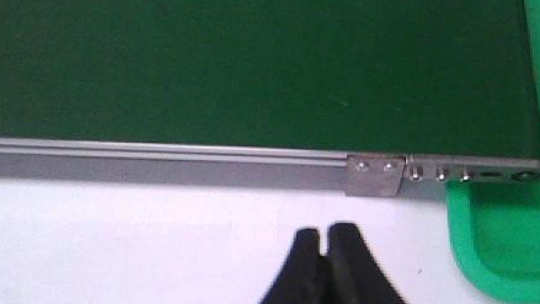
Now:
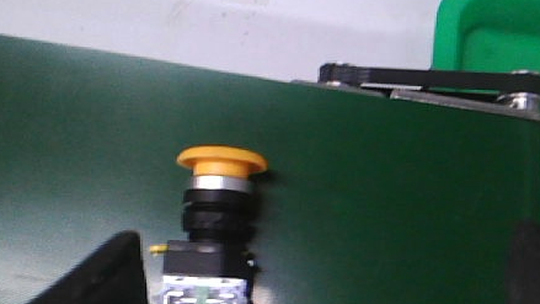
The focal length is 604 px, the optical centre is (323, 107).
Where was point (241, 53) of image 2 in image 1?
out of view
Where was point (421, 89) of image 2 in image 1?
out of view
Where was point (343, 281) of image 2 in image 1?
[388, 68]
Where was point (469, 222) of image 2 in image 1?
[474, 22]
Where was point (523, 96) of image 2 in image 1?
out of view
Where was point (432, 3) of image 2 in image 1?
out of view
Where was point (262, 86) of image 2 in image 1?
out of view
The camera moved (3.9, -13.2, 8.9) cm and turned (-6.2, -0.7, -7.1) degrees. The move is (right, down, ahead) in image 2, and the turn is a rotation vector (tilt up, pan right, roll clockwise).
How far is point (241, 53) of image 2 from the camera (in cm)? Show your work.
Same point in image 1: out of view, so can't triangulate
Estimated depth ≈ 37.0 cm
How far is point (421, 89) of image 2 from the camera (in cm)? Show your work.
Same point in image 1: out of view, so can't triangulate
Estimated depth ≈ 30.7 cm
